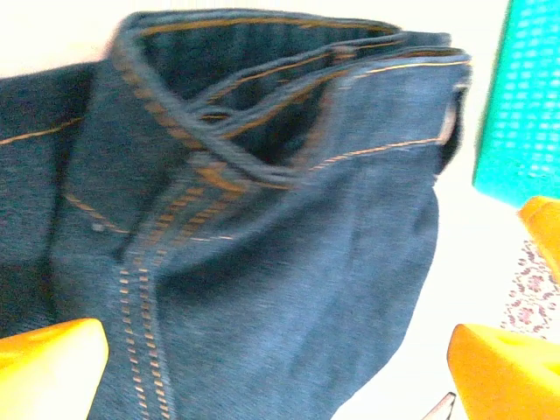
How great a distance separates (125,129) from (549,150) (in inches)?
16.21

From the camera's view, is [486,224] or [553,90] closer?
[553,90]

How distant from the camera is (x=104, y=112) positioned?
109mm

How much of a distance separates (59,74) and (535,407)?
144mm

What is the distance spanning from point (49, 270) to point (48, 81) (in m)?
0.059

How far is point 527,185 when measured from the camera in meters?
0.370

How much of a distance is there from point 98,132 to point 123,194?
22 mm

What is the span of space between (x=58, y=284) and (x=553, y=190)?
0.432 m

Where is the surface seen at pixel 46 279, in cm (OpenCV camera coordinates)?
(-7.5, 2.2, 11.2)

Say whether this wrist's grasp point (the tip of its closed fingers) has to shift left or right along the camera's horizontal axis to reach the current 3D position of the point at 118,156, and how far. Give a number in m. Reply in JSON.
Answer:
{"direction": "left", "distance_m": 0.052}

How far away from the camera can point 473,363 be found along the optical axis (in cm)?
8.4

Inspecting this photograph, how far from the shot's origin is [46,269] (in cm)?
11.1

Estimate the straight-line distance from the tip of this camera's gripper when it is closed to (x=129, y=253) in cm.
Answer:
6.3

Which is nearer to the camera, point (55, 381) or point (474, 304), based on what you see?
point (55, 381)

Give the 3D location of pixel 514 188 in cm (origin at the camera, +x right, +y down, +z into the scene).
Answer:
(26.9, -2.7, 38.2)

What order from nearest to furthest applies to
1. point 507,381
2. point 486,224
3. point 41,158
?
1. point 507,381
2. point 41,158
3. point 486,224

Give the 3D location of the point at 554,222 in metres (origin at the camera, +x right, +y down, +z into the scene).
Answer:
(0.130, 0.005, 0.158)

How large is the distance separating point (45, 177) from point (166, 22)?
0.065 meters

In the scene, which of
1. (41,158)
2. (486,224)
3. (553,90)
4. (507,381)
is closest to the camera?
(507,381)

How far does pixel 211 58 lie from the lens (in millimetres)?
135

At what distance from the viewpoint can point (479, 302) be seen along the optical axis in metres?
0.606

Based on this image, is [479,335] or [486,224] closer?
[479,335]

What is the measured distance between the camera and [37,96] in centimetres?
10.0

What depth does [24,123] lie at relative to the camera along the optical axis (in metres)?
0.099

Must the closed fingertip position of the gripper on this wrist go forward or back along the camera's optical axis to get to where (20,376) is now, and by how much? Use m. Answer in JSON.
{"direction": "back", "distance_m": 0.029}

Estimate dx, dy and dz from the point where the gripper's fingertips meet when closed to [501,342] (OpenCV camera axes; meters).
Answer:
(0.051, -0.005, -0.016)

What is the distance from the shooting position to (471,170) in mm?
409
